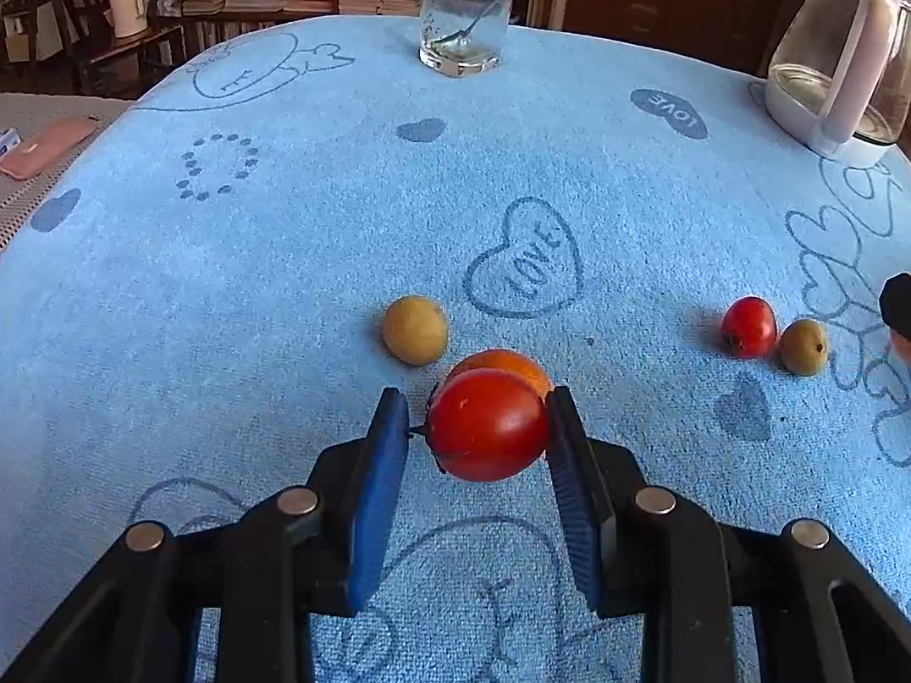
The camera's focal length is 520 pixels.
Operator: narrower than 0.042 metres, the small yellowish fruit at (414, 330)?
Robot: yes
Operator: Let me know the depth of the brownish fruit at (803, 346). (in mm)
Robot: It's roughly 210 millimetres from the lens.
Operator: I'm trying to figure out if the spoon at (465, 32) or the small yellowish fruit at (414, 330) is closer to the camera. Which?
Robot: The small yellowish fruit is nearer the lens.
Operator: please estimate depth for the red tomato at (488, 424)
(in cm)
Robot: Close to 10.9 centimetres.
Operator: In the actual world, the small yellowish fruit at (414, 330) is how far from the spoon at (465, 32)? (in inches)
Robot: Roughly 11.4 inches in a straight line.
